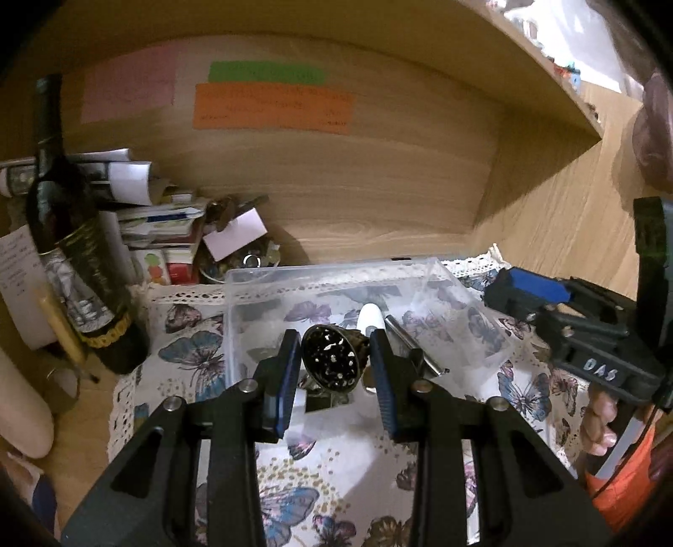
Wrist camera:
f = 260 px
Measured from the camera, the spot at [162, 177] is 26.8 cm away.
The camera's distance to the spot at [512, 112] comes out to 33.8 cm.
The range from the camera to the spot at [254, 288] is 27.8 cm.
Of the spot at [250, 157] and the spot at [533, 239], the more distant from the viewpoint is the spot at [533, 239].
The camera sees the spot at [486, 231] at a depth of 46.4 cm.
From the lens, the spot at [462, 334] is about 27.7 cm away.
